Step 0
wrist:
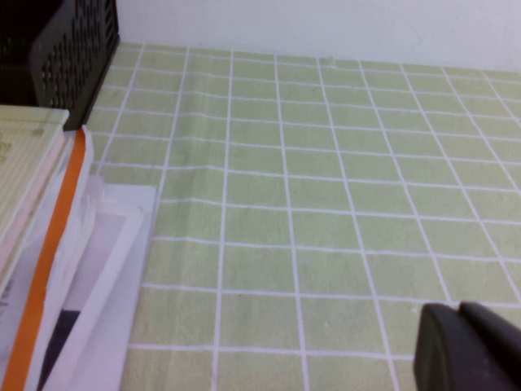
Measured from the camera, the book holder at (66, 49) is 0.365 m away.
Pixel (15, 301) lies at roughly 0.226 m from the camera.
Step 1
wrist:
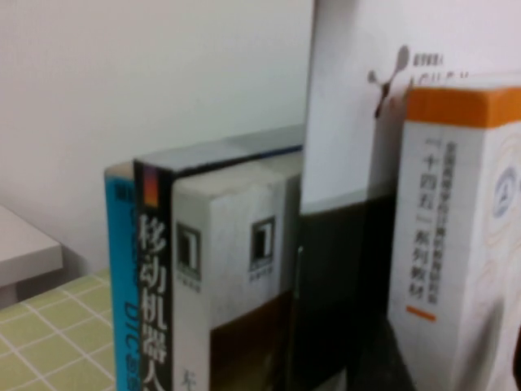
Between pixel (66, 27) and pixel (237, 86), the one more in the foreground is pixel (237, 86).
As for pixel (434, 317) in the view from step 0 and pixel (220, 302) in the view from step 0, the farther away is pixel (220, 302) in the view from step 0.
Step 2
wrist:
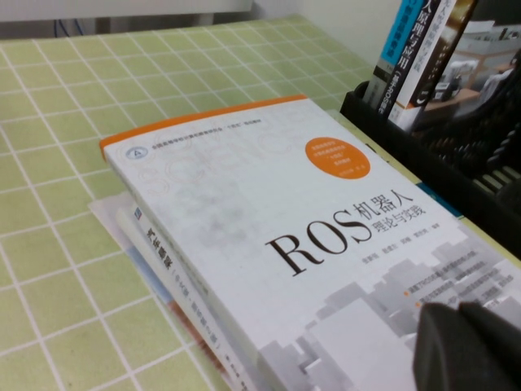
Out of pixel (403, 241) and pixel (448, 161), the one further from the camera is pixel (448, 161).
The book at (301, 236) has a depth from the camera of 0.284 m.
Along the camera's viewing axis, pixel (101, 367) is 0.280 m out.
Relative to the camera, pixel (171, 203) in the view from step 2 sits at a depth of 0.284 m.
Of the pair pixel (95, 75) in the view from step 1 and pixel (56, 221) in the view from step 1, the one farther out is pixel (56, 221) in the view from step 1.
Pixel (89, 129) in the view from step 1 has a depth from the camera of 0.579 m.
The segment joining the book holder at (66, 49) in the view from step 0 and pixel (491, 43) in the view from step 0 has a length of 0.458 m.
